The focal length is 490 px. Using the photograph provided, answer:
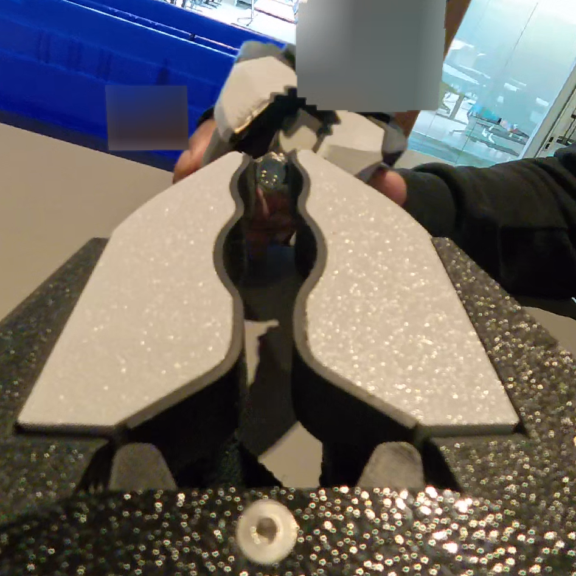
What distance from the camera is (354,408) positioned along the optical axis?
7.2cm

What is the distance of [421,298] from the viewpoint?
87mm

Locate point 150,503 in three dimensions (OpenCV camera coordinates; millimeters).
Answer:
(-15, 22, 57)

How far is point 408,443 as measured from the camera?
0.225 feet

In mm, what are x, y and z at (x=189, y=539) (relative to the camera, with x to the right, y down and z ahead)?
(-10, 24, 55)

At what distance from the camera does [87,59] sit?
1.156 ft

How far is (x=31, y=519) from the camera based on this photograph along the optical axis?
0.059m

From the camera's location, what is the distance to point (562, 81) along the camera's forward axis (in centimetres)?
293.9

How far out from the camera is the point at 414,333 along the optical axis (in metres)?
0.081

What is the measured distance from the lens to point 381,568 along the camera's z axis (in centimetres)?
5.4

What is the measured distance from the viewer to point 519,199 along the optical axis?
38.2 cm
